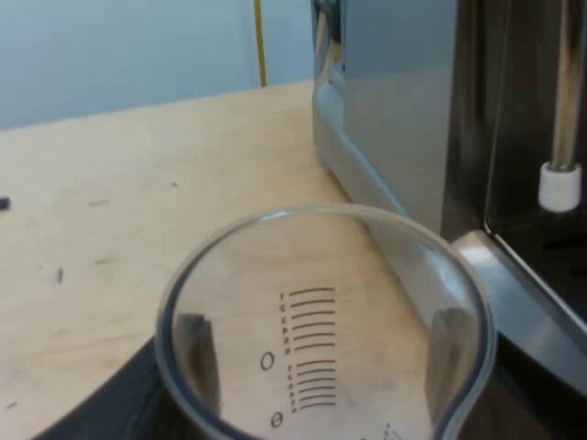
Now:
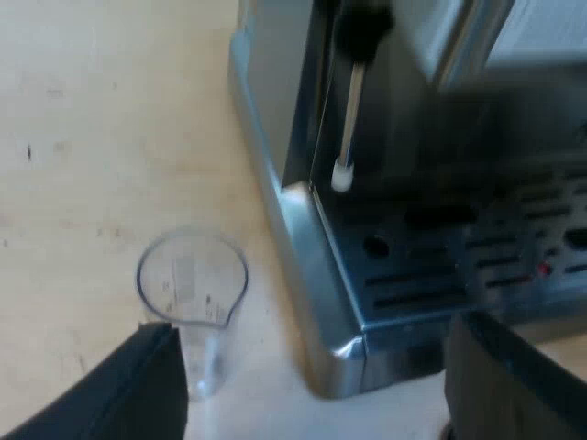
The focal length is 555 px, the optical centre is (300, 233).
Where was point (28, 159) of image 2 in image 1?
[58, 282]
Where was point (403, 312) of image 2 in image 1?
out of view
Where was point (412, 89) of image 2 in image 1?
out of view
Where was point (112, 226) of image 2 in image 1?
hidden
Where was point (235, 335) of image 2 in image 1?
out of view
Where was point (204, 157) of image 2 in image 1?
[299, 243]
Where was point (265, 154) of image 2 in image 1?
[395, 203]
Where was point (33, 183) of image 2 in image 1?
[62, 313]
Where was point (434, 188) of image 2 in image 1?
out of view
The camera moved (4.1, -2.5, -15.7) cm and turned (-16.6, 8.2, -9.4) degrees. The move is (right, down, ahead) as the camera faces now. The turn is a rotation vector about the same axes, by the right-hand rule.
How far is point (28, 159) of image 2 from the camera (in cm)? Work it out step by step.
Same point in image 1: (58, 282)
Lens distortion: small
With the camera's turn undone = (58, 282) rotated by (16.6, -8.2, 9.4) degrees = (-44, 65)
Parallax in y = 65 - 159 = -94 px
Pixels from centre = 65 - 233 = -168 px
Depth = (focal length * move down - pixels from centre * move ahead) / parallax = (555 * (-2.5) - (-168) * (-15.7)) / (-94) = (-1387.5 - 2637.6) / (-94) = -4025.1 / (-94) = 42.8 cm
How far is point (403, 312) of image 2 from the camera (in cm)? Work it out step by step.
Same point in image 1: out of view, so can't triangulate
Depth ≈ 33.6 cm
